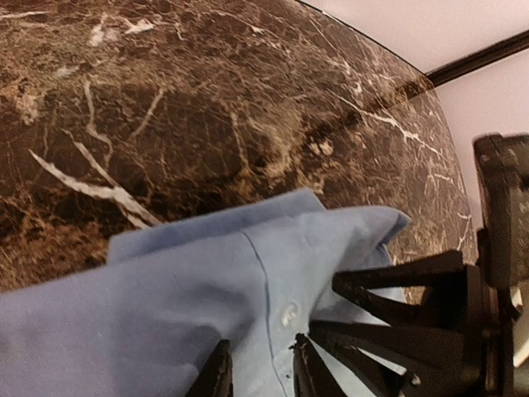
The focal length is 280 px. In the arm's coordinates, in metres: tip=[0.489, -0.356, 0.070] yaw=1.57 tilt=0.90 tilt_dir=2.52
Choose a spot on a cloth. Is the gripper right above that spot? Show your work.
Cloth: pixel (72, 339)
Going straight down, the gripper lands at: (205, 329)
Gap right in the image ≈ -0.065 m
Gap up in the image ≈ 0.004 m
Image right, in the arm's axes = (cos(yaw), sin(yaw)) = (cos(1.57), sin(1.57)) = (0.001, 1.000)
Image up, in the arm's axes = (-sin(yaw), cos(yaw)) = (-1.000, 0.001)
Move = gap right * image right + gap up * image up = -0.065 * (0.001, 1.000) + 0.004 * (-1.000, 0.001) = (-0.004, -0.065) m
Target = tip + move = (0.489, -0.356) + (-0.004, -0.065) = (0.485, -0.421) m
Length of the move = sqrt((-0.004)^2 + (-0.065)^2) = 0.065 m
Lined up (within 0.02 m)? 0.065 >= 0.02, so no
